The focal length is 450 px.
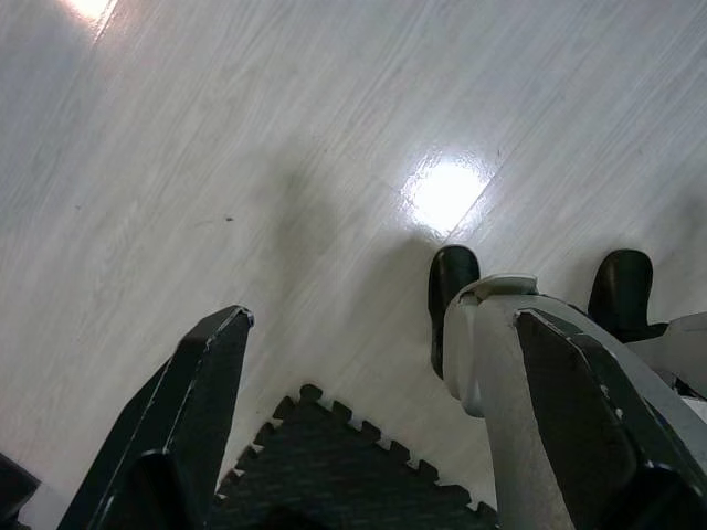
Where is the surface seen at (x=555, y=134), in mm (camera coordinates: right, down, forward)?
(260, -171, 591)

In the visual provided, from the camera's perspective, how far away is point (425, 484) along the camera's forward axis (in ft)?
2.237

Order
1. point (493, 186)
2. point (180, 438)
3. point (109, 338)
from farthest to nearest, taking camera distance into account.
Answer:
point (109, 338) → point (493, 186) → point (180, 438)

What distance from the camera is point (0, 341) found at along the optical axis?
71.5cm

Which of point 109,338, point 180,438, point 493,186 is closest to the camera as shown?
point 180,438

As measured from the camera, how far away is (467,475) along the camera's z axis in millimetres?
668

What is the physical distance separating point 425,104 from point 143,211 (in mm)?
430

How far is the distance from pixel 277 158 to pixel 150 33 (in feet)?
0.830

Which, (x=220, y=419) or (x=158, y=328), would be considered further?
(x=158, y=328)

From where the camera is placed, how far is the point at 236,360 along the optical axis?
10.4cm

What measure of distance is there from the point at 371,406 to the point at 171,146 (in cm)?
47.6

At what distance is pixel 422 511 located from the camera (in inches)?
26.99

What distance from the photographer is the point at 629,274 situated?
1.916ft

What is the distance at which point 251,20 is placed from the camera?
0.608 meters

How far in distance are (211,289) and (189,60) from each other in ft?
1.064

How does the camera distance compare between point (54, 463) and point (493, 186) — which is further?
point (54, 463)

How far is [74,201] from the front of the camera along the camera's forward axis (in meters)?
0.663

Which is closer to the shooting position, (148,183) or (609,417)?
(609,417)

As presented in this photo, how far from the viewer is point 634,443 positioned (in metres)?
0.066

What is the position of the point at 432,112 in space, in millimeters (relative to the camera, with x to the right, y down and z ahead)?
(101, -204, 603)

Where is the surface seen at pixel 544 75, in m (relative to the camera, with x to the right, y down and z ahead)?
(0.243, -0.246, 0.584)

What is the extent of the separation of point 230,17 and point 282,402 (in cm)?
55.6

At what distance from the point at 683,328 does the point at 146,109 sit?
69.0 centimetres
